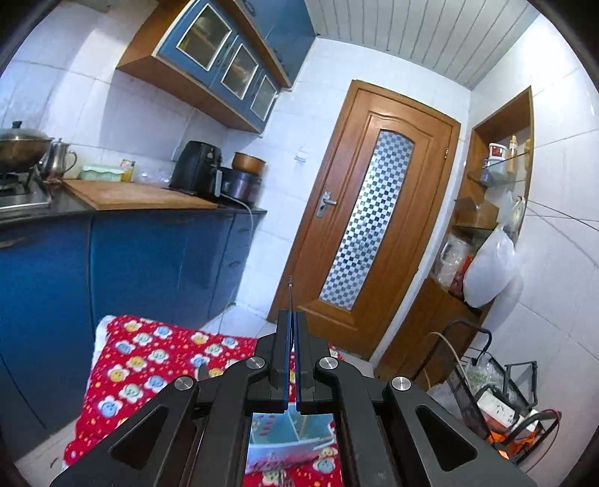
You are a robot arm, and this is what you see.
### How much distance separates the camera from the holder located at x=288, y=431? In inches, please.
roughly 10.3 in

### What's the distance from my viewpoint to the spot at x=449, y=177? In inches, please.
roughly 50.1 in

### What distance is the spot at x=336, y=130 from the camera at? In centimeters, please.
roughly 140.6 cm

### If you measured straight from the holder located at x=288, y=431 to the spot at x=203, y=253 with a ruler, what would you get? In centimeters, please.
roughly 96.6 cm

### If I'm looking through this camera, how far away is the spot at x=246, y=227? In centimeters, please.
roughly 145.4 cm

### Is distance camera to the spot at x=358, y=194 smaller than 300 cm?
yes

